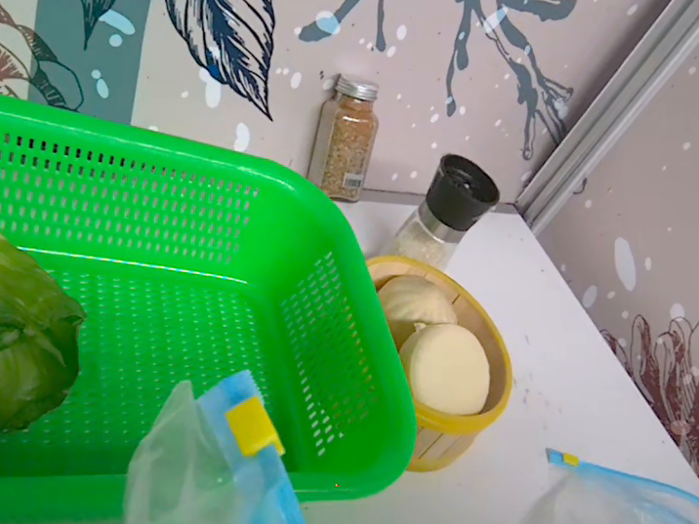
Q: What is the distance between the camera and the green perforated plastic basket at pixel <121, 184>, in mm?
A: around 479 mm
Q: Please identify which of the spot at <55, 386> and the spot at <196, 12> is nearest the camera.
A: the spot at <55, 386>
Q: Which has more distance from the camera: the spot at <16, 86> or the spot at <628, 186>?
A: the spot at <628, 186>
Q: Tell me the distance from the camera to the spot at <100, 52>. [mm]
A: around 566 mm
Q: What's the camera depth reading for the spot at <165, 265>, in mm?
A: around 530 mm
